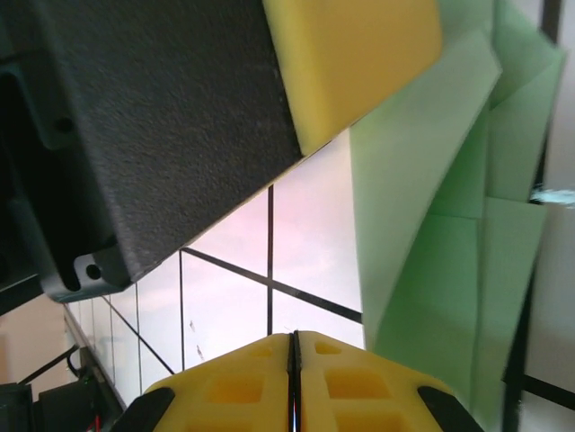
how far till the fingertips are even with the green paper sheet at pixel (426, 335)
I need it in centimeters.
0.9
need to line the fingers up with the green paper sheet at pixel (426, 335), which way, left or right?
right
